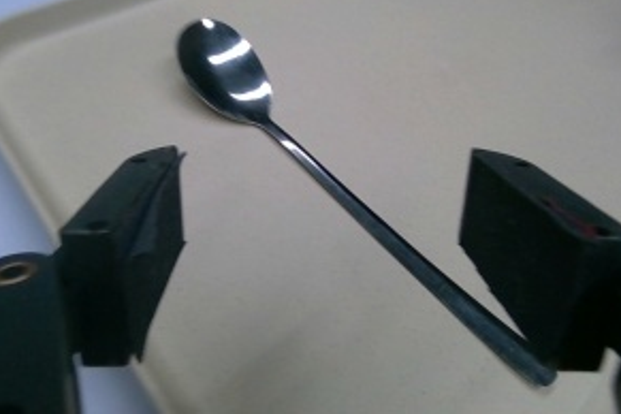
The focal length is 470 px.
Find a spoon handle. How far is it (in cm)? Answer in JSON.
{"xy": [502, 340], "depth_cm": 15.0}
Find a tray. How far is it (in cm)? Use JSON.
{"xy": [455, 30], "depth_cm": 25.6}
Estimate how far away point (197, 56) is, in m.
0.200
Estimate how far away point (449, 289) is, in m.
0.160
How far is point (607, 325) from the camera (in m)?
0.071
